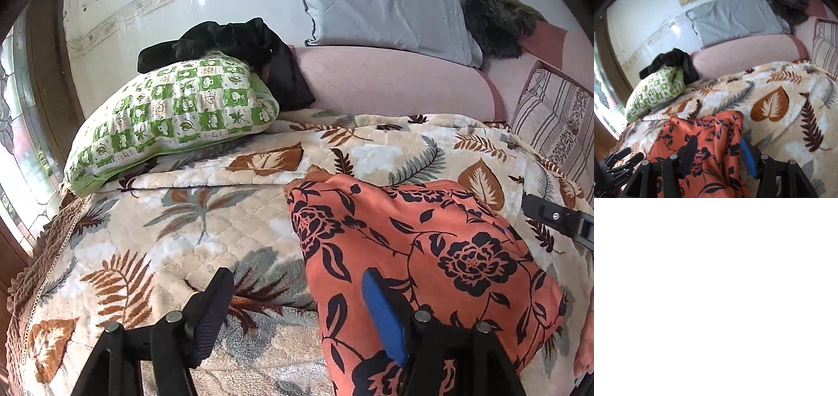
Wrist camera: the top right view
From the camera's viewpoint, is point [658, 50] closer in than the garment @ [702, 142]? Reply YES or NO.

NO

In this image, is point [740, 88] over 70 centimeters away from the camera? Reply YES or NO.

NO

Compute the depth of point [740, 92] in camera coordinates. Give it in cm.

37.7 centimeters

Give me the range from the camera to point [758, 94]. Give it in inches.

13.2 inches

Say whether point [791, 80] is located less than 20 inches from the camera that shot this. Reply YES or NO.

YES

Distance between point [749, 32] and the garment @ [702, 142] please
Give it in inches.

25.3 inches

